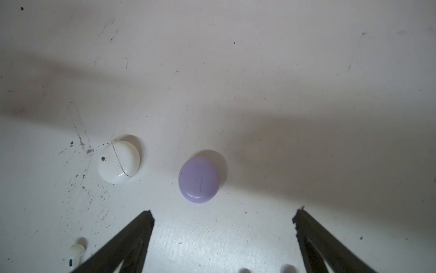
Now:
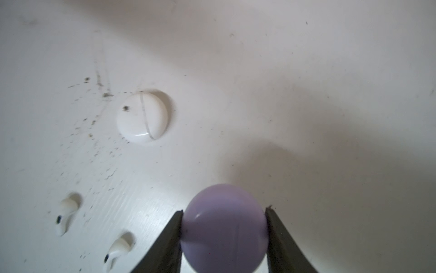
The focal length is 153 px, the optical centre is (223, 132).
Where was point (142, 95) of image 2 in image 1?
[113, 144]
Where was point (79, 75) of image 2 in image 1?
[65, 141]
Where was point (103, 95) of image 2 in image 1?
[87, 152]
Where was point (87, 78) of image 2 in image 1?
[72, 142]
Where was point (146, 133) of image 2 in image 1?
[123, 173]
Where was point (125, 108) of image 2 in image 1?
[103, 158]
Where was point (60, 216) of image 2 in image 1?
[71, 260]
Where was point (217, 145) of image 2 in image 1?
[184, 165]
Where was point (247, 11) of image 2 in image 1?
[185, 48]
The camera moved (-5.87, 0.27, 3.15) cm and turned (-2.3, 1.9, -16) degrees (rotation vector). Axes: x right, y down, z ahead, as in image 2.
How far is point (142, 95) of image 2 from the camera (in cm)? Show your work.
Match in image 1: (113, 144)
Lens distortion: small
Without the rotation = (113, 144) rotated by (2.3, -1.9, 16) degrees = (107, 106)
Shift in x = 107 - 142 = -35 px
Pixels from centre = 107 - 223 = -116 px
Depth = (focal length * move right - pixels from centre * move ahead) / shift = (153 * (-5.87) - (-116) * 3.15) / (-35) = (-898.11 - (-365.4)) / (-35) = -532.71 / (-35) = 15.2 cm
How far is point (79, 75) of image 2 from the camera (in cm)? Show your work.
Match in image 1: (65, 141)
Lens distortion: small
Without the rotation = (65, 141) rotated by (2.3, -1.9, 16) degrees = (58, 89)
Shift in x = 58 - 79 = -21 px
Pixels from centre = 58 - 223 = -165 px
Depth = (focal length * move right - pixels from centre * move ahead) / shift = (153 * (-5.87) - (-165) * 3.15) / (-21) = (-898.11 - (-519.75)) / (-21) = -378.36 / (-21) = 18.0 cm
